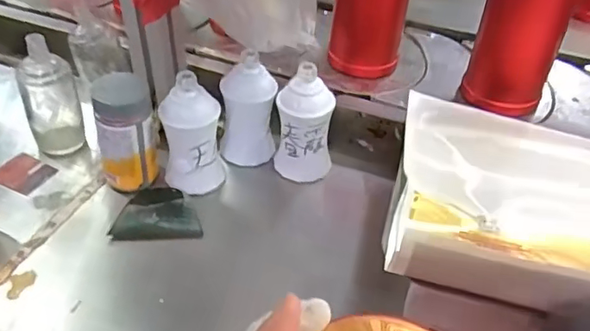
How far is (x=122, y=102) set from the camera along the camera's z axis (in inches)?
19.27

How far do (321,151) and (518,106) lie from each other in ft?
0.787

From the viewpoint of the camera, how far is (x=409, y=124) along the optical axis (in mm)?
528

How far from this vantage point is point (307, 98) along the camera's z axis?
1.683 ft

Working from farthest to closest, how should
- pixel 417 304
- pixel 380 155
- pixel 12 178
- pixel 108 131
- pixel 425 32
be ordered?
pixel 425 32
pixel 380 155
pixel 12 178
pixel 108 131
pixel 417 304

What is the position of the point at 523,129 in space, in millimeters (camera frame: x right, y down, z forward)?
(227, -36, 543)

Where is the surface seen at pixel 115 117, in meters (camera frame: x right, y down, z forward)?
(-0.162, -0.043, 0.492)

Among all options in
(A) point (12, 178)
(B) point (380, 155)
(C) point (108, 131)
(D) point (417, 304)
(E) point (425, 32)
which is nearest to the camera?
(D) point (417, 304)

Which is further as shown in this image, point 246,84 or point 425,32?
point 425,32

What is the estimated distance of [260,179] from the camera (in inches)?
22.94

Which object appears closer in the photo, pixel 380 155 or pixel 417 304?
pixel 417 304

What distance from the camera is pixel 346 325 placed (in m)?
0.243

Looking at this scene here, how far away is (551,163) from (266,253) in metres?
0.299

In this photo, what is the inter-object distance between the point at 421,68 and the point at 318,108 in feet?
0.753

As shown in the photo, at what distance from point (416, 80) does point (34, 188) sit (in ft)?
1.473

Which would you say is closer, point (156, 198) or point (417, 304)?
point (417, 304)

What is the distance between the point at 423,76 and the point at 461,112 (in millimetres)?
143

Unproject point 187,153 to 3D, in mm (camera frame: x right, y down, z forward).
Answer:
(-101, -12, 510)

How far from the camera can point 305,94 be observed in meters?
0.512

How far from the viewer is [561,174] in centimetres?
50.6

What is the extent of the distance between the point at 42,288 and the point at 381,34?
44.8cm

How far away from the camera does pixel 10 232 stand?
49.2 cm

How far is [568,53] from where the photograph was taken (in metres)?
0.705
